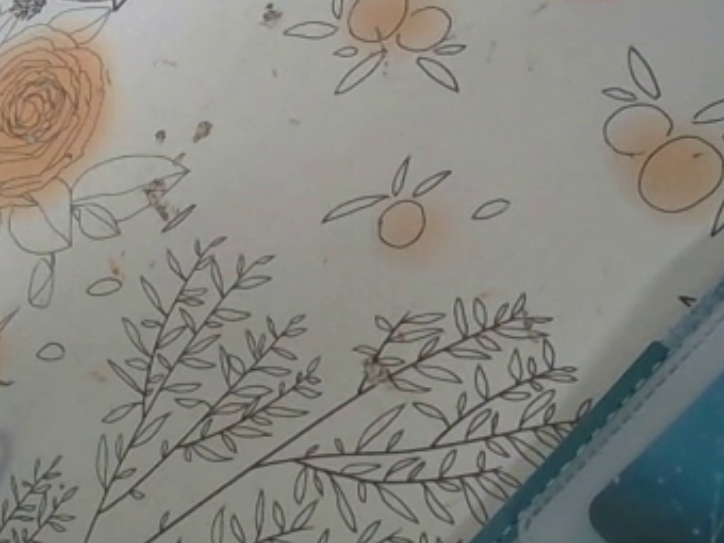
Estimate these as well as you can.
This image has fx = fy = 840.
[INFO] distance from camera to the spot at x=47, y=469: 14.6 centimetres
[INFO] the spot at x=47, y=469–the spot at x=426, y=92 distance: 9.4 centimetres
[INFO] camera distance difference the spot at x=426, y=92 vs the spot at x=673, y=305: 2.3 centimetres
